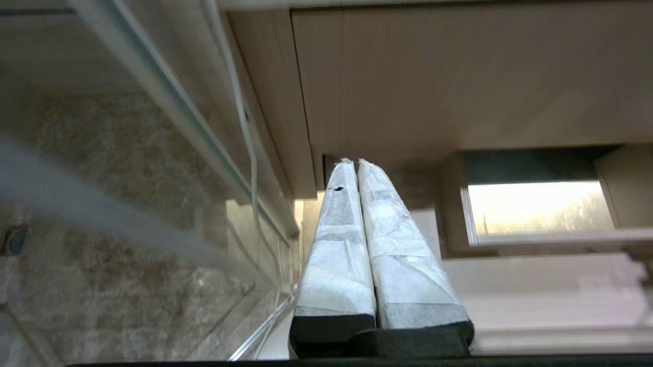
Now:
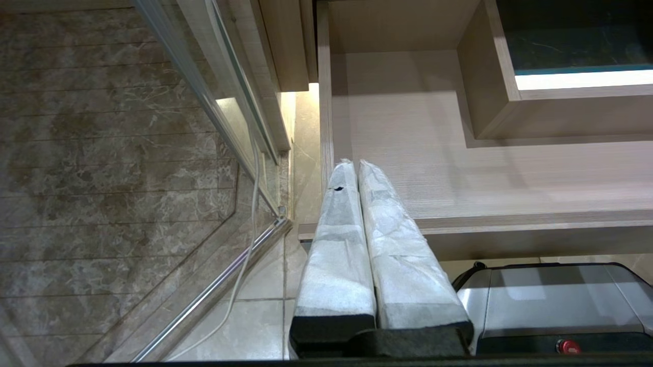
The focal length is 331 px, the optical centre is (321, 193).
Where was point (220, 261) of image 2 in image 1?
[243, 331]
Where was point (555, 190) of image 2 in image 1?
[508, 299]
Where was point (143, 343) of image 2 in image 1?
out of view
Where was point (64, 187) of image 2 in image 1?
[110, 262]
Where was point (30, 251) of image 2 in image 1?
[85, 319]
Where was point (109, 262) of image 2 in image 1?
[151, 330]
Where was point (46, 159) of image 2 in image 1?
[94, 236]
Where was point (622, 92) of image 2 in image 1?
[553, 242]
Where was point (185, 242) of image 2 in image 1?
[214, 313]
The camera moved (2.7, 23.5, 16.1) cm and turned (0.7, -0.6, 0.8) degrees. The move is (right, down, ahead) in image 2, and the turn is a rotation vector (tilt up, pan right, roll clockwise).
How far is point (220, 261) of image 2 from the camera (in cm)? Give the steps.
Same point in image 1: (243, 331)
Lens distortion: small
Without the rotation = (243, 331) rotated by (-0.7, 0.6, -0.8) degrees = (248, 336)
Disparity in y = 336 - 261 = 75 px
Pixels from centre = 336 - 193 = 143 px
Depth = (focal length * move down - pixels from centre * move ahead) / disparity = (331 * 23.5 - 143 * 16.1) / 75 = (7778.5 - 2302.3) / 75 = 5476.2 / 75 = 73.0 cm
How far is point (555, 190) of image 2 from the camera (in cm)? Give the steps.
Same point in image 1: (508, 299)
Lens distortion: small
Without the rotation = (508, 299) rotated by (-0.7, 0.6, -0.8) degrees = (515, 301)
Disparity in y = 301 - 190 = 111 px
Pixels from centre = 301 - 193 = 108 px
Depth = (focal length * move down - pixels from centre * move ahead) / disparity = (331 * 23.5 - 108 * 16.1) / 111 = (7778.5 - 1738.8) / 111 = 6039.7 / 111 = 54.4 cm
